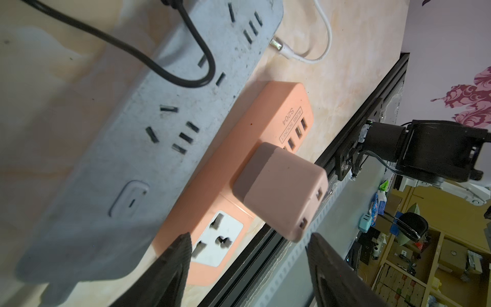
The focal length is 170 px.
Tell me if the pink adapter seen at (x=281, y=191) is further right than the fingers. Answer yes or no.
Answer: Yes.
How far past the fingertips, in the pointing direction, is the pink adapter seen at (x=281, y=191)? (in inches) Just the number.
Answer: 0.5
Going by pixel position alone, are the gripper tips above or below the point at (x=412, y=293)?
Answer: Above.
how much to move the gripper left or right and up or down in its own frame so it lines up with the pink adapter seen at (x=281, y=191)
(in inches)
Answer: right 0.7, then up 1.0
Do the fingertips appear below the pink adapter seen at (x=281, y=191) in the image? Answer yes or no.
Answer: Yes.
